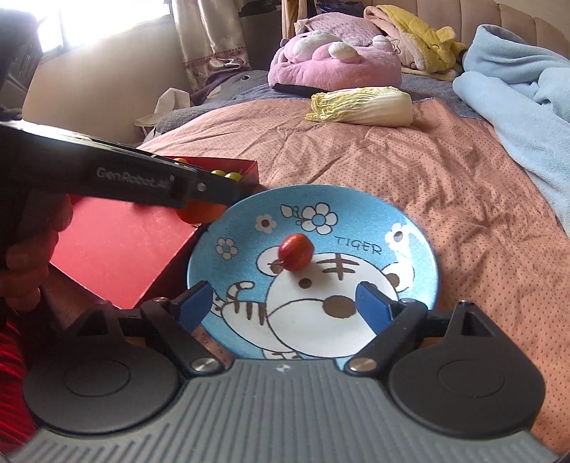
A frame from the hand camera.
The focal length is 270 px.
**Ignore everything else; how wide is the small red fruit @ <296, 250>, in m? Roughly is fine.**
~0.03 m

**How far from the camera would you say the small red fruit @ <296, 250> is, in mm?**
~220 mm

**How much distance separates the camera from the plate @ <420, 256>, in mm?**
~204 mm

